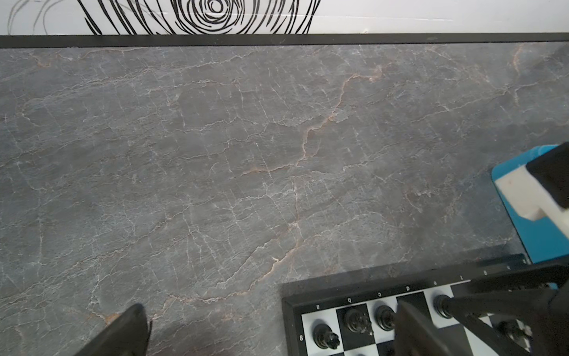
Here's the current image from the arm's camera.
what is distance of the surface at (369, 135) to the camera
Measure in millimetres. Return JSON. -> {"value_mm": 346}
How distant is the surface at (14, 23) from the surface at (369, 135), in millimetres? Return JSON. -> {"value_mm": 461}
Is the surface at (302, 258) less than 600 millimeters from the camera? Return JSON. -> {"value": true}
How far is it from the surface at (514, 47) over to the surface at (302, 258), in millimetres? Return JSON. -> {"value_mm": 519}
